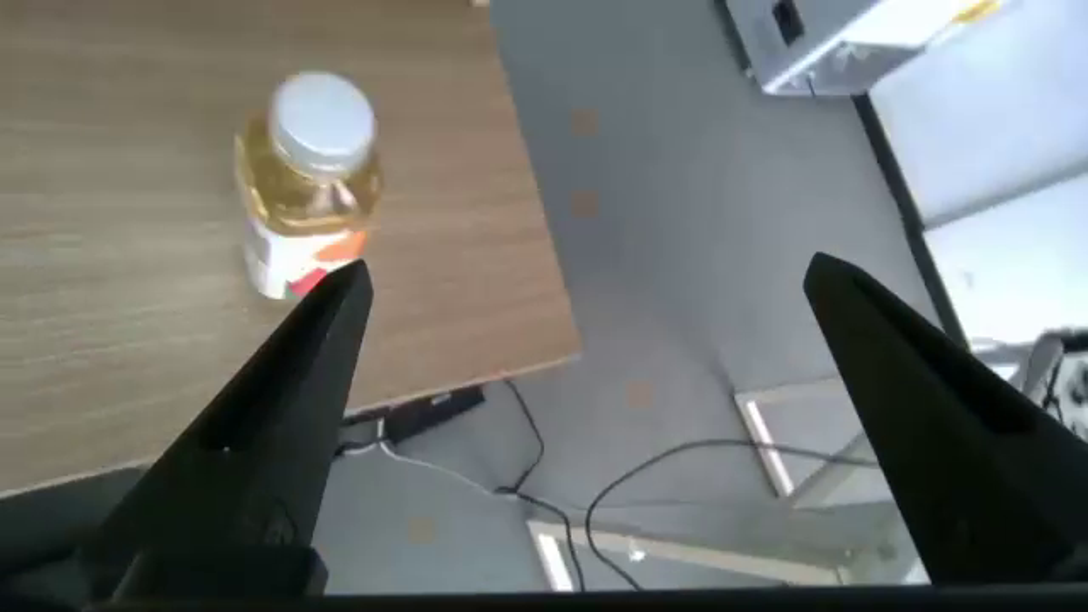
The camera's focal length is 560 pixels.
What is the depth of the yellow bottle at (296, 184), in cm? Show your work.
True span ~ 6.1 cm
Endpoints: (241, 189), (380, 178)
Apparent span = sqrt((380 - 241)**2 + (189 - 178)**2) = 139 px
Distance = focal length * true span / apparent span = 560 * 6.1 / 139 = 24.6 cm
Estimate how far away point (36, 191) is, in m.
0.317
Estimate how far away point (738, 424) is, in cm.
153.5
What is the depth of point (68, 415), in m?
0.302
